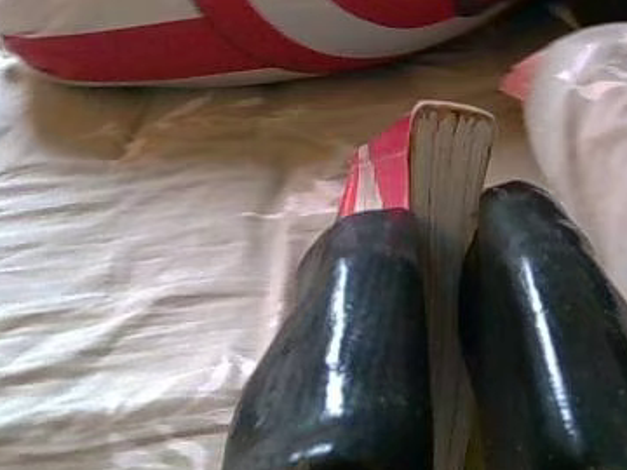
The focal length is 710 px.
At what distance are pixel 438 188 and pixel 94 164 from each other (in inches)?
26.15

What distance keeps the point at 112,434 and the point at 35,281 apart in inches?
7.12

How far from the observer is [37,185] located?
699 millimetres

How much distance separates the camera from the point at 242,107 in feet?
2.475

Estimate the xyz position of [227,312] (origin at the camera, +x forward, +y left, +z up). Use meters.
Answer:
(0.542, 0.064, -0.058)

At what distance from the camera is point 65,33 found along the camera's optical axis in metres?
0.721

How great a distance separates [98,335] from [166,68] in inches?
12.28

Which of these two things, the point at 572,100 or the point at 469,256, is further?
the point at 572,100

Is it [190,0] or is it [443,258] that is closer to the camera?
[443,258]

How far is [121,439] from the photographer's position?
472 millimetres

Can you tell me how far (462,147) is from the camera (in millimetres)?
95

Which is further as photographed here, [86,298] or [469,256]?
[86,298]

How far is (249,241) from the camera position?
1.971 ft

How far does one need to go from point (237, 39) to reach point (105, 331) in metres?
0.316

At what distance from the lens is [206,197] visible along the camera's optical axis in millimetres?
656

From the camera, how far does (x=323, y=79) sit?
0.764 meters

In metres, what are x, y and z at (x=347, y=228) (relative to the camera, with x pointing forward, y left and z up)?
(0.083, -0.004, 0.001)
